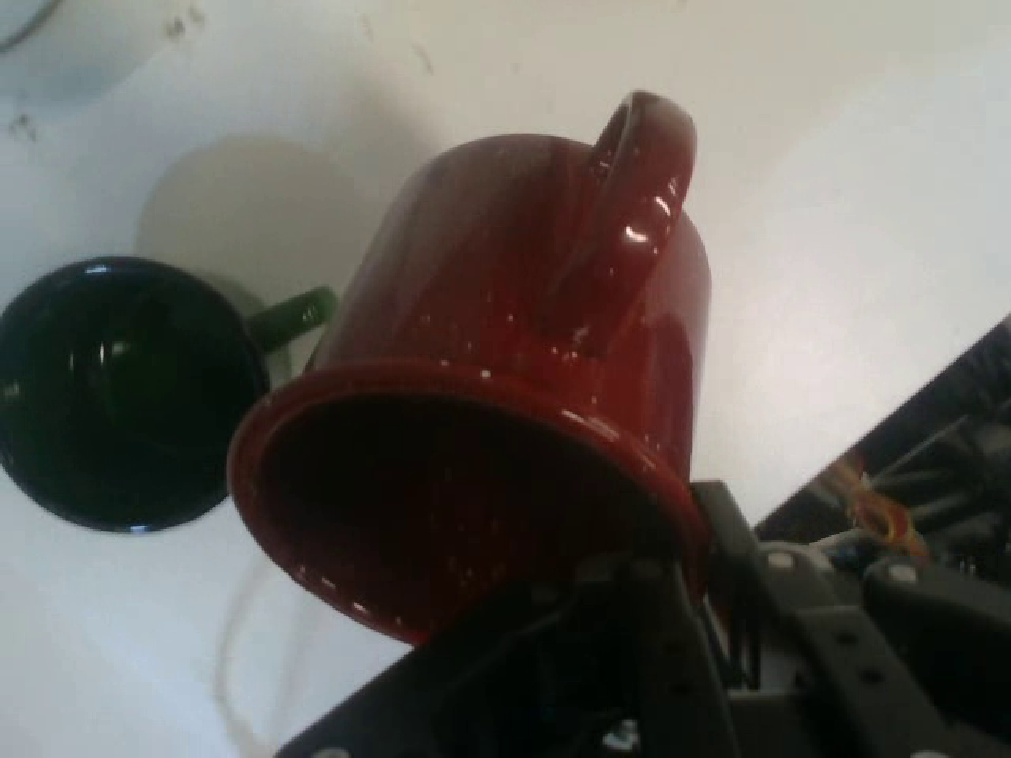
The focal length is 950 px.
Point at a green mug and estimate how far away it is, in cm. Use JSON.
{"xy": [119, 395], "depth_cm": 38.0}
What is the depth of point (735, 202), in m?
0.387
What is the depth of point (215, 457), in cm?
38.3
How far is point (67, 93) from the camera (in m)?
0.363
